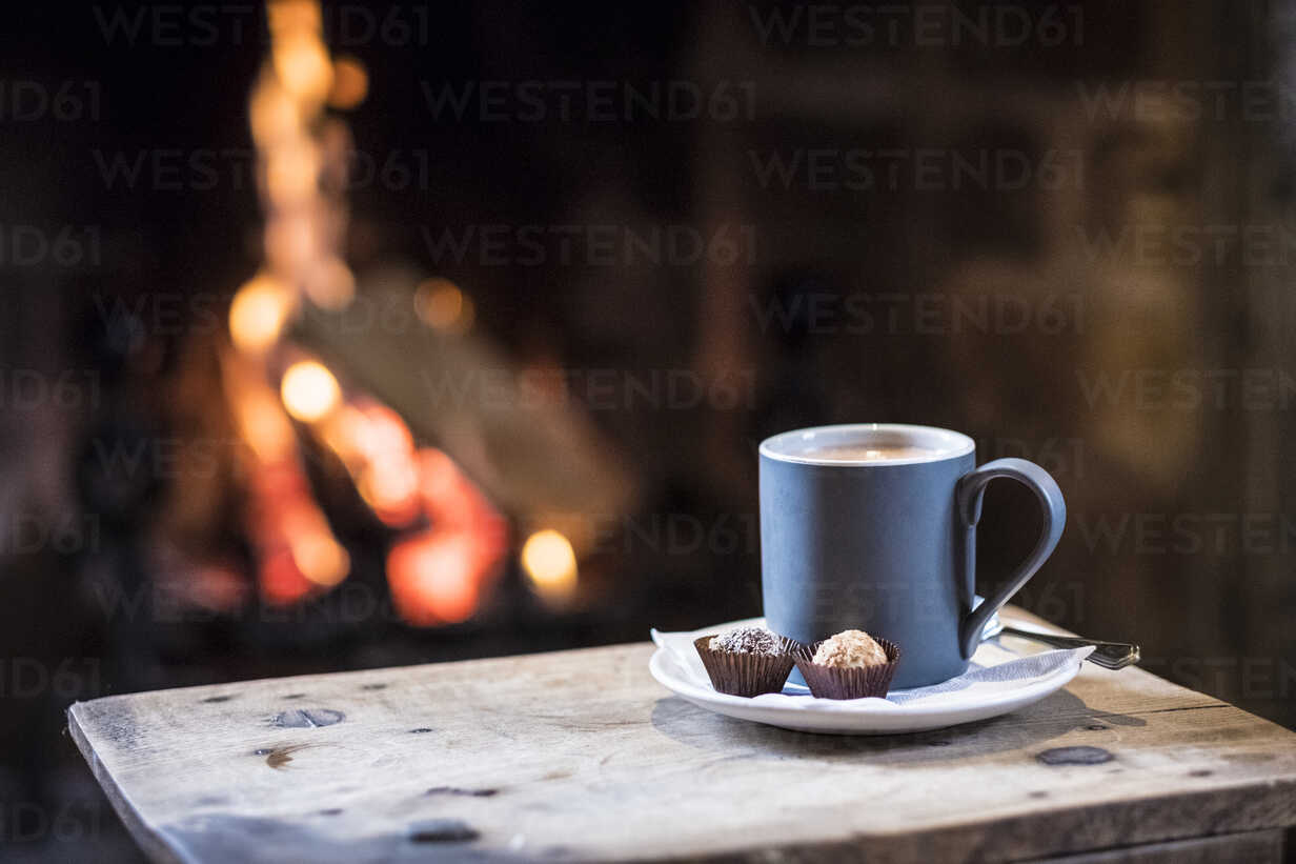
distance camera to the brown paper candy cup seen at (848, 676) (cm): 76.8
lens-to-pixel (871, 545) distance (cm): 79.1
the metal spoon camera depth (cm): 82.9
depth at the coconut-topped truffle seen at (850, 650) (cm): 77.3
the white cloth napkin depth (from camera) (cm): 79.4
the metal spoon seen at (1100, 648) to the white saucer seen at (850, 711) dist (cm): 13.5
